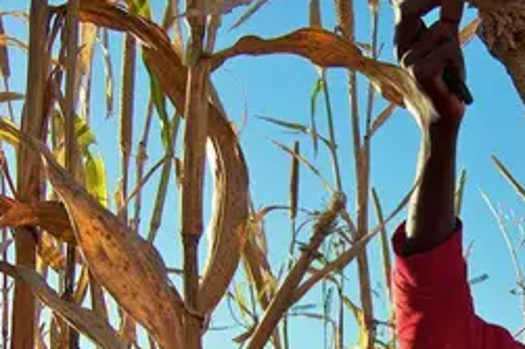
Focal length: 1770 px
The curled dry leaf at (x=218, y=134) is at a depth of two hundred fifty centimetres.
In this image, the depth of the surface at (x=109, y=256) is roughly two hundred fourteen centimetres.
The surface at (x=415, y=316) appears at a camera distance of two hundred eighty-nine centimetres.
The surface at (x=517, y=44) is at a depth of one hundred eighty-six centimetres.
